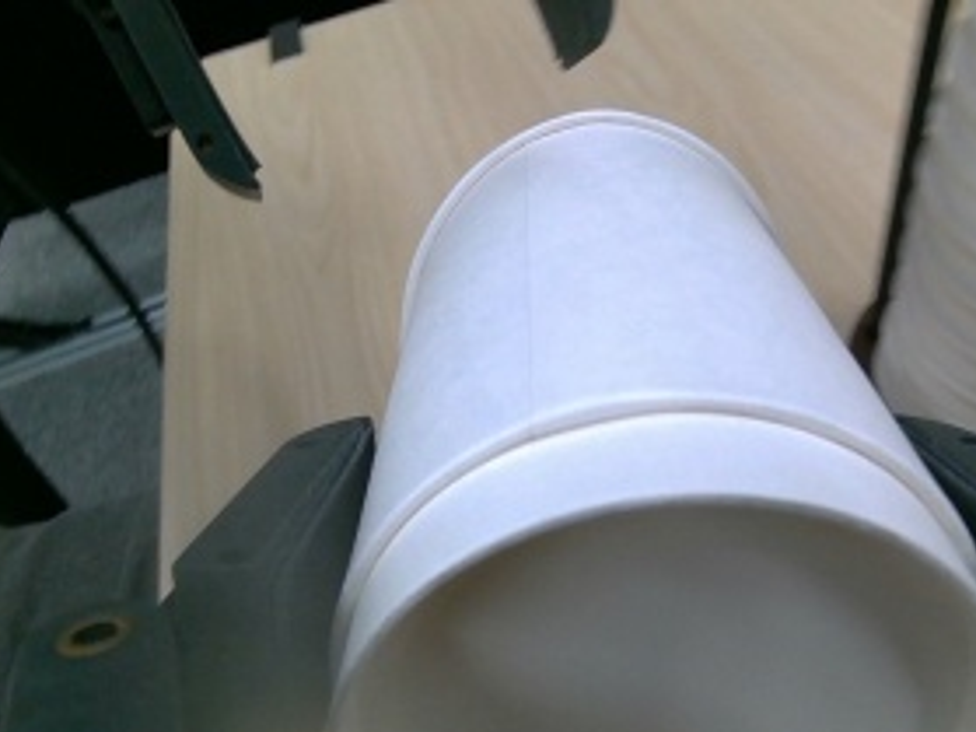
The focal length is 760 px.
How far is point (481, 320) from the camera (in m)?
0.08
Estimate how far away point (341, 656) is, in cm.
6.7
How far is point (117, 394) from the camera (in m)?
1.22
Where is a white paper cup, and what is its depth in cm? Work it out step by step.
Location: (645, 656)
Edges: (376, 476), (928, 476)
Span in pixels = 928 - 376 = 552 px
Physical span: about 5.1 cm
Distance = focal length * physical span / span in pixels = 760 * 5.1 / 552 = 7.0 cm
